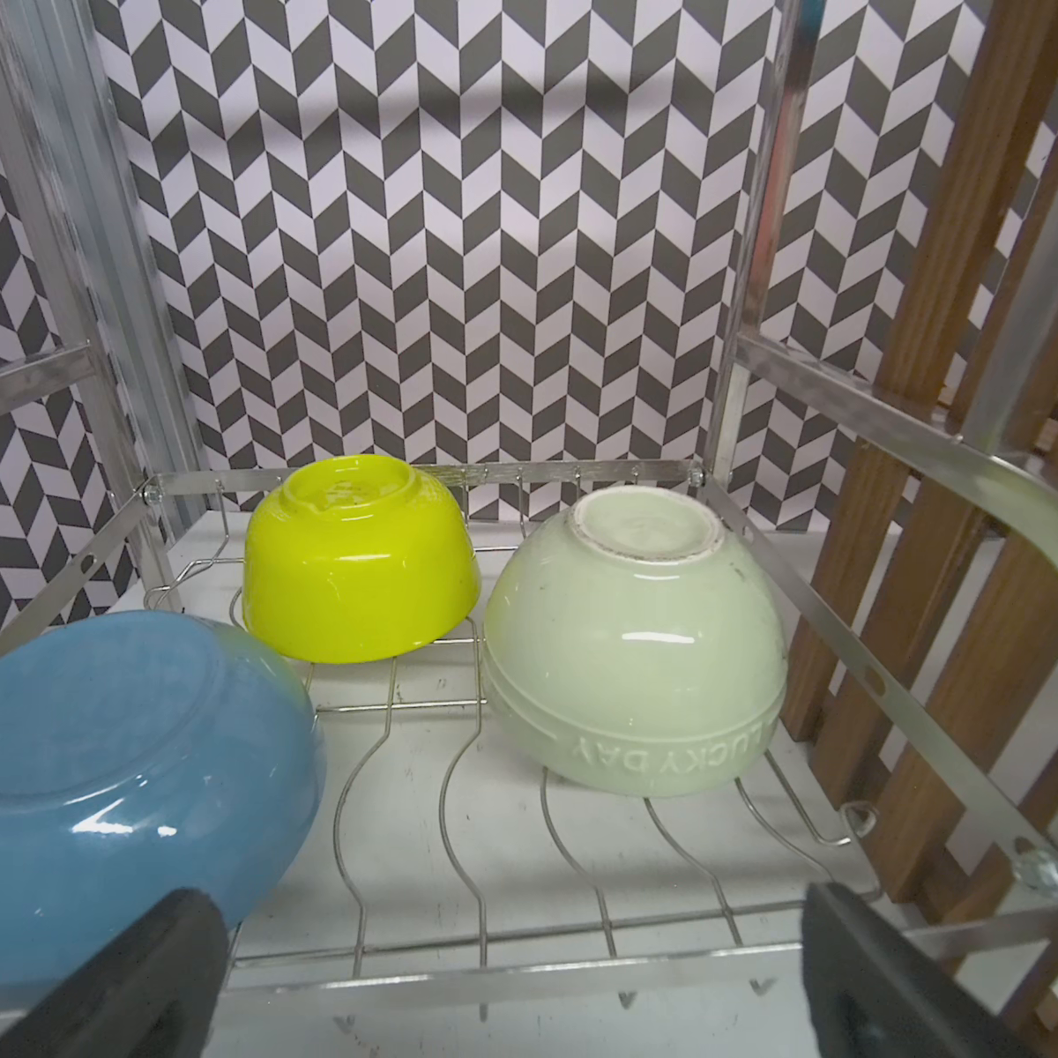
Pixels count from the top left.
For the pale green bowl at (632, 629), the width is 103 mm.
The distance of the blue bowl at (115, 773) from the pale green bowl at (632, 629) is about 155 mm.
Of the pale green bowl at (632, 629) and the lime bowl at (361, 582), the more remote from the camera is the lime bowl.
